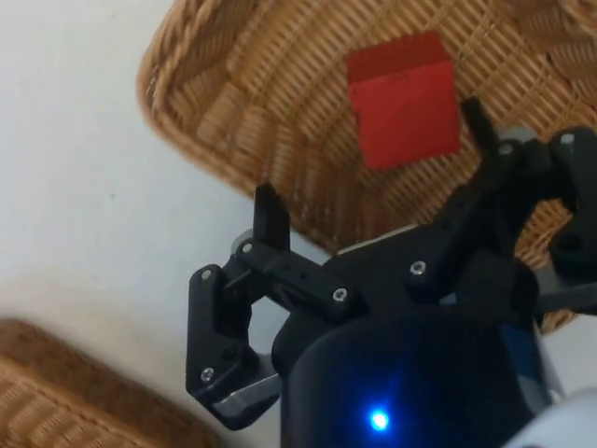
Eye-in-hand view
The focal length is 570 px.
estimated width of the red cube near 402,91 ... 4.7 centimeters
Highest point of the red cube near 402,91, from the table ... 7.4 centimeters
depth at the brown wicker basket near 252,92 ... 33.1 centimeters
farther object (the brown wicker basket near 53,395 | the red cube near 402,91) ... the brown wicker basket
